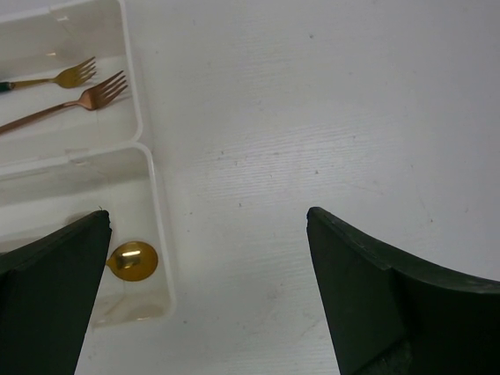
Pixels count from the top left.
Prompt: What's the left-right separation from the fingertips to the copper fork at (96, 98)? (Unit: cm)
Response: About 13.0 cm to the left, I think.

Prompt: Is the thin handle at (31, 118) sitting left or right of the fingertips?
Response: Left, as far as I can tell.

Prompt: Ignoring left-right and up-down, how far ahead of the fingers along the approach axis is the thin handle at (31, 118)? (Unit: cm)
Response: Around 21.5 cm to go.

